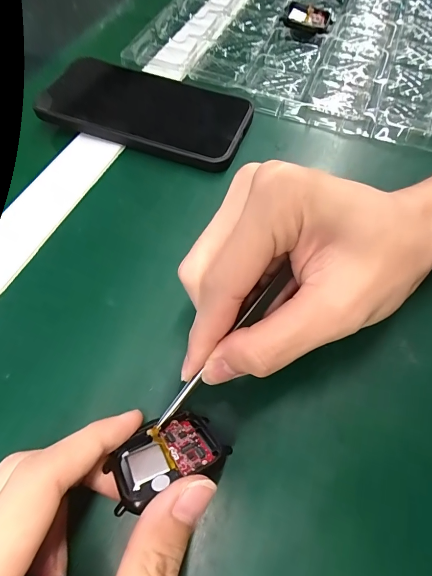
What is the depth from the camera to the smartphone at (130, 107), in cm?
26.5
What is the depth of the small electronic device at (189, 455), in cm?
14.1
